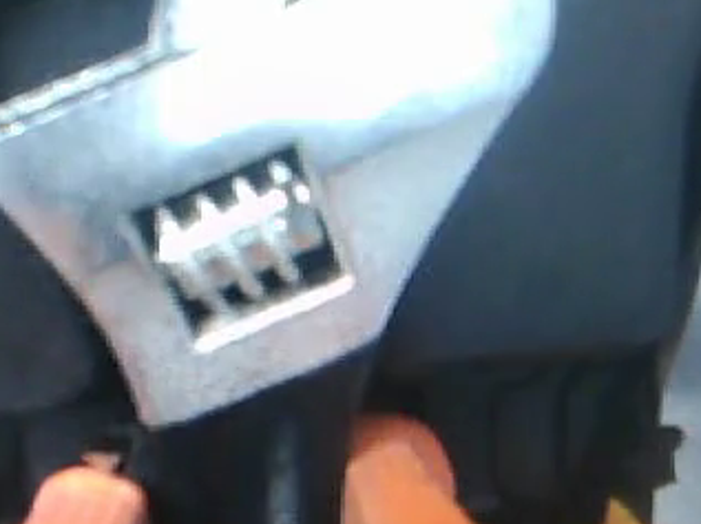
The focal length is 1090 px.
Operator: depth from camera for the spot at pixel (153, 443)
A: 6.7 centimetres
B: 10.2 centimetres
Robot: B: 10.2 centimetres
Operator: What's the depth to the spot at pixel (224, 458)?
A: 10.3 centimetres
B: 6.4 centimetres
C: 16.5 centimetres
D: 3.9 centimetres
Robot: A: 10.3 centimetres
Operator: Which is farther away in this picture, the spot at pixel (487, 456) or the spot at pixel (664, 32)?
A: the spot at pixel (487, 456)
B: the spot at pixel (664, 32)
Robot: A: the spot at pixel (487, 456)
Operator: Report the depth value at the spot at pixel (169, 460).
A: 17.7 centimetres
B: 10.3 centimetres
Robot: B: 10.3 centimetres
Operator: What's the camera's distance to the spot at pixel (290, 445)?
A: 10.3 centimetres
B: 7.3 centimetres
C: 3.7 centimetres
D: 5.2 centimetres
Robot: A: 10.3 centimetres
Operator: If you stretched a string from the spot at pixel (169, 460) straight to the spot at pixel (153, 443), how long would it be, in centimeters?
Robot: 0.2 centimetres
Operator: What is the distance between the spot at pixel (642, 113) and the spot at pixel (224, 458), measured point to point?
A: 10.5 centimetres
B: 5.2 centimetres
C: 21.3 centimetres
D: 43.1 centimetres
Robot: B: 5.2 centimetres
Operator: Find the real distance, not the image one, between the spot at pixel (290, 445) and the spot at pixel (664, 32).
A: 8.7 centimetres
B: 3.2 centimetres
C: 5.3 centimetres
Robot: C: 5.3 centimetres
